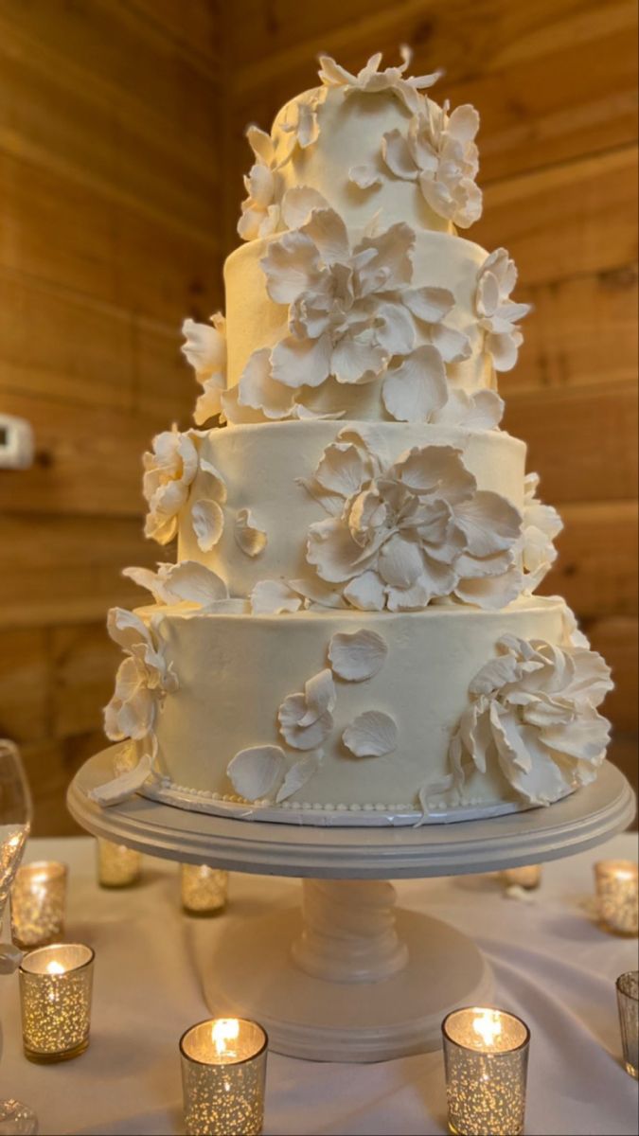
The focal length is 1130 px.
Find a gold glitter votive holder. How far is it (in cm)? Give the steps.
Pixel: (56, 1001)
Edges: (50, 1061), (62, 943)
Span in pixels = √((62 − 50)² + (1061 − 943)²) = 119 px
True span ≈ 7.5 cm
Depth = focal length × true span / span in pixels = 1130 × 7.5 / 119 = 71.2 cm
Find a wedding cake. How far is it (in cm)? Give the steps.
Pixel: (356, 505)
Edges: (345, 818), (373, 57)
Span in pixels = √((373 − 345)² + (818 − 57)²) = 762 px
True span ≈ 49.5 cm
Depth = focal length × true span / span in pixels = 1130 × 49.5 / 762 = 73.4 cm
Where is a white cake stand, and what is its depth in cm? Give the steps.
Pixel: (350, 914)
Edges: (91, 831), (628, 823)
Span in pixels = √((628 − 91)² + (831 − 823)²) = 537 px
True span ≈ 35.2 cm
Depth = focal length × true span / span in pixels = 1130 × 35.2 / 537 = 74.1 cm
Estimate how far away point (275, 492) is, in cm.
73.8
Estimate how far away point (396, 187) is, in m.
0.78
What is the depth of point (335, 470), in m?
0.71
